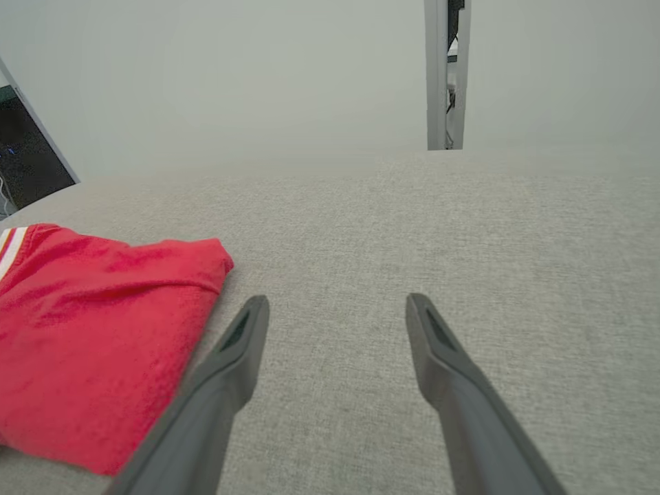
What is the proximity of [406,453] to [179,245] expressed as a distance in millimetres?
180

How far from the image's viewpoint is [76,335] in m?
0.177

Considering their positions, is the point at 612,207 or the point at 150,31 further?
the point at 150,31

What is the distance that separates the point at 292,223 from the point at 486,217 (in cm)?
14.8

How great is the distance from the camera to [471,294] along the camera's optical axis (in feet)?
0.612

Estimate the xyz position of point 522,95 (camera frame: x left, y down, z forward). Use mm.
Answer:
(-304, -241, 527)

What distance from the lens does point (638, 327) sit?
15.5 cm

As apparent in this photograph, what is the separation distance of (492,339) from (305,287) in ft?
0.358

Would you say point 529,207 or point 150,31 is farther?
point 150,31

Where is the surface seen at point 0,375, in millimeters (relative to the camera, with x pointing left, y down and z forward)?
(170, 66, 166)

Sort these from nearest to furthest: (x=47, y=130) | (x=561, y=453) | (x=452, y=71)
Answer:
(x=561, y=453)
(x=452, y=71)
(x=47, y=130)

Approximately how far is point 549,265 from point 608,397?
0.259ft

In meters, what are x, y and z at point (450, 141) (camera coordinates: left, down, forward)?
(-0.220, -0.193, 0.615)

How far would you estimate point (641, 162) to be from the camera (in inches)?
10.97

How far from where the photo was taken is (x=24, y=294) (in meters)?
0.205

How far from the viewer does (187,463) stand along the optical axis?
0.197 feet

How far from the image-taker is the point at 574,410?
5.27 inches

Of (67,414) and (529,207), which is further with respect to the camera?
(529,207)

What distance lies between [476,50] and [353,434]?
22.33 inches

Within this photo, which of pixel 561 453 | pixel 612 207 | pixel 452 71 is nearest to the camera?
pixel 561 453

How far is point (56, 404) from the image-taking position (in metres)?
0.151

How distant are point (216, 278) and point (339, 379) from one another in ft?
0.332

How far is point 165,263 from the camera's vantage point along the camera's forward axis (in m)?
0.210
